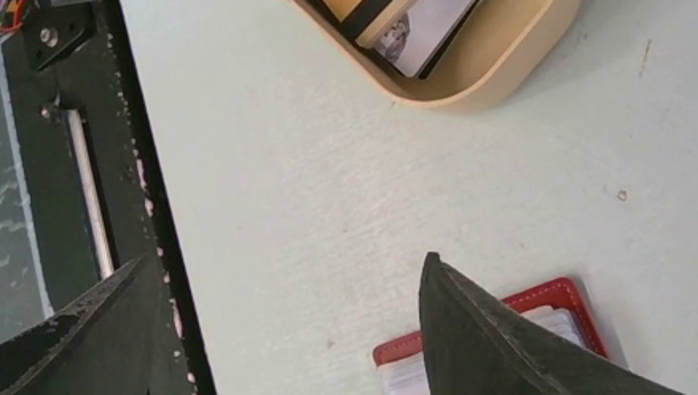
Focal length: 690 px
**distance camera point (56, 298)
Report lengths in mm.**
approximately 477 millimetres

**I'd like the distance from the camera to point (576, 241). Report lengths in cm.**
approximately 30.3 centimetres

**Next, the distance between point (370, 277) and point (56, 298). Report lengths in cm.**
approximately 25.4 centimetres

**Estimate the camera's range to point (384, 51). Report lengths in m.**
approximately 0.325 metres

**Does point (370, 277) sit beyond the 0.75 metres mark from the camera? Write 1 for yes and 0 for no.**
0

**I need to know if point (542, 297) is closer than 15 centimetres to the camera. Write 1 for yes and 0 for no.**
0

